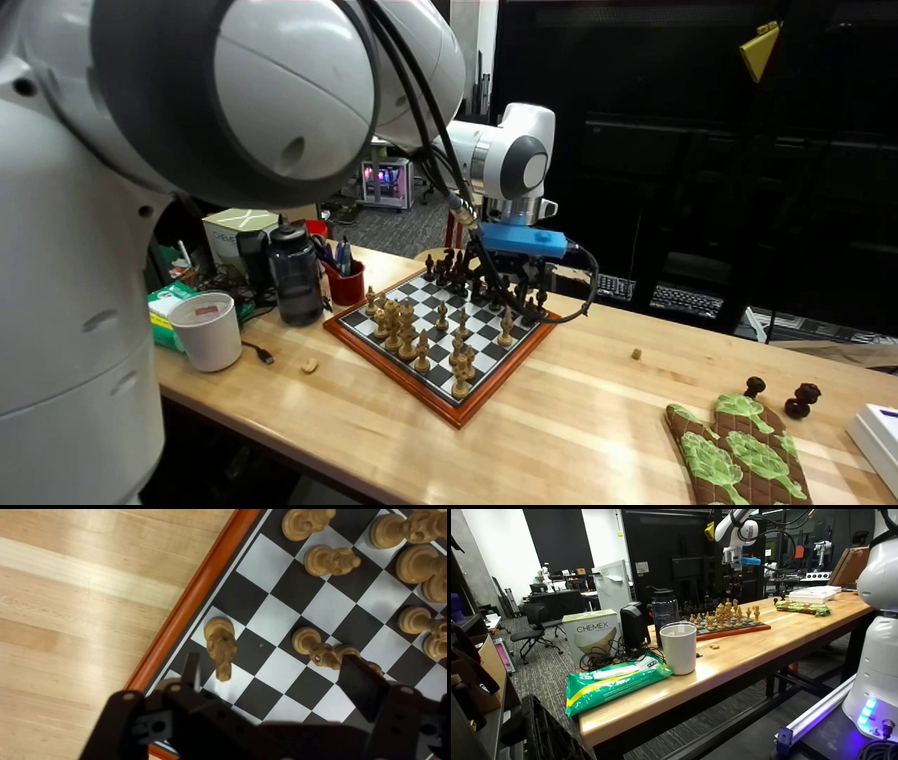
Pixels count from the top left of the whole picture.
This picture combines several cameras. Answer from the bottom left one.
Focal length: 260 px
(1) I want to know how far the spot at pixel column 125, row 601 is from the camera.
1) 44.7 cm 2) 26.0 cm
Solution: 2)
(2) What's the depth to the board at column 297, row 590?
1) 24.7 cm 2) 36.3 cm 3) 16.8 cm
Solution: 1)
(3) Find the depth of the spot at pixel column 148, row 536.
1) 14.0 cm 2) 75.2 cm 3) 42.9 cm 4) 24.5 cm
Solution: 4)
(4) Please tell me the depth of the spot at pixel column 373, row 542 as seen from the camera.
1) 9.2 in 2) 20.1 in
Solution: 1)
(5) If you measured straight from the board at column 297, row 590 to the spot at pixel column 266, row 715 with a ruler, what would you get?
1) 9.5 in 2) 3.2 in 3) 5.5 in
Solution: 3)
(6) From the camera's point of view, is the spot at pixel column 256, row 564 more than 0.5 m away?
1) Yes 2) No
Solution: 2)
